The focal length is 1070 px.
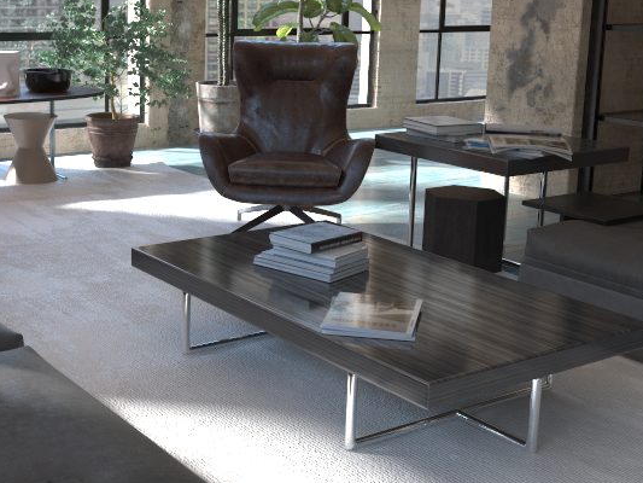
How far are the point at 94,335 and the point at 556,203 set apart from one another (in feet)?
6.44

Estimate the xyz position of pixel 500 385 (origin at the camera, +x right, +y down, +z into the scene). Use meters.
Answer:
(0.46, 0.37, 2.85)

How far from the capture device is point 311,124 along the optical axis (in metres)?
5.49

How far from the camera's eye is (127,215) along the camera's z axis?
5.60 metres

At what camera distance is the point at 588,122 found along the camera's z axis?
626 centimetres

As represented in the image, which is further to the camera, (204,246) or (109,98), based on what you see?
(109,98)

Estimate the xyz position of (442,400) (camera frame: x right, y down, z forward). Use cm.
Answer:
(30, 39, 272)

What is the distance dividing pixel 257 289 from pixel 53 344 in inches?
31.8

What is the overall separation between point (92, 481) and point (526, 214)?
446 cm

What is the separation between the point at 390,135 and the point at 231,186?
2.51ft

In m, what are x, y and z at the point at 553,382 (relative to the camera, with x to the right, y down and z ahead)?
(0.73, 0.44, 3.50)

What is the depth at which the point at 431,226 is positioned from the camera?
15.8ft

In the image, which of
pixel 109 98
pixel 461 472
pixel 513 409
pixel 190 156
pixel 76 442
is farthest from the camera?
pixel 190 156

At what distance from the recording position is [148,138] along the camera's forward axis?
25.7 ft

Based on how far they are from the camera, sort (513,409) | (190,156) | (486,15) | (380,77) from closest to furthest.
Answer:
(513,409) < (190,156) < (380,77) < (486,15)

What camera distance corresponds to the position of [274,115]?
5.49 metres

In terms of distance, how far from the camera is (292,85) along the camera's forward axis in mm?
5533

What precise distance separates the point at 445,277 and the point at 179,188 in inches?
119

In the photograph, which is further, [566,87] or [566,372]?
[566,87]

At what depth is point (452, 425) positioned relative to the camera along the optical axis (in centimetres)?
320

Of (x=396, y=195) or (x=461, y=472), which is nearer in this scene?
(x=461, y=472)

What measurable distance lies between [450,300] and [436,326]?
0.27 metres

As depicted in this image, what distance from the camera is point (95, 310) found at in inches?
160
